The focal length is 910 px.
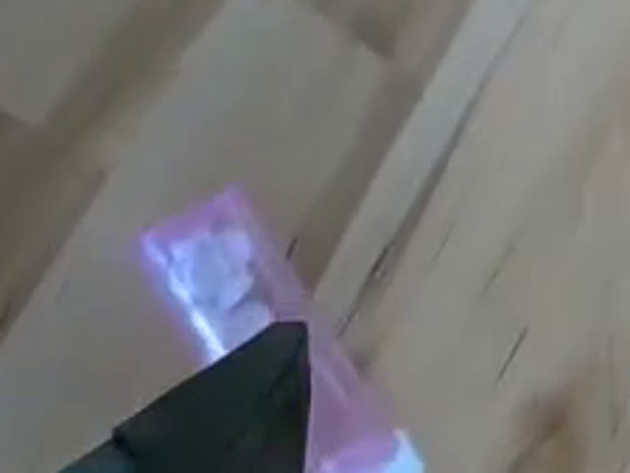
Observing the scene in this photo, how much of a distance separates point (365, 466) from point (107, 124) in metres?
0.077

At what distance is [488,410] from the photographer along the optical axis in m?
0.192

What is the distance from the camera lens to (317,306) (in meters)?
0.180

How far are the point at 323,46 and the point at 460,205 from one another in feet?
0.145

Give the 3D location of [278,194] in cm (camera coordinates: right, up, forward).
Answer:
(-0.7, 0.8, 18.0)

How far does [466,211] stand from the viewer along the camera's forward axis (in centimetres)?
19.3

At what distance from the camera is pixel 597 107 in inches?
8.09

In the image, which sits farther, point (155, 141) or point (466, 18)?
point (466, 18)

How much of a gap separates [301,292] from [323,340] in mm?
10

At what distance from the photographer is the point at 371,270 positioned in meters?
0.185

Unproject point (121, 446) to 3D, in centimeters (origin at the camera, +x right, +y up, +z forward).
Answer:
(-1.5, -1.7, 7.5)

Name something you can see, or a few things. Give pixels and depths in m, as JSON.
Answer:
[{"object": "pink bottle", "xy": [345, 418], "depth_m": 0.172}]

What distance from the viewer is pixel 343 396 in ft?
0.574

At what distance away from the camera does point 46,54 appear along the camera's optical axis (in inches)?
6.61

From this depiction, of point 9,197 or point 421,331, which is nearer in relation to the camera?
point 9,197

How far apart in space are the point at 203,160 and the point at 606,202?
9.4cm

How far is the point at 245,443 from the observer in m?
0.075
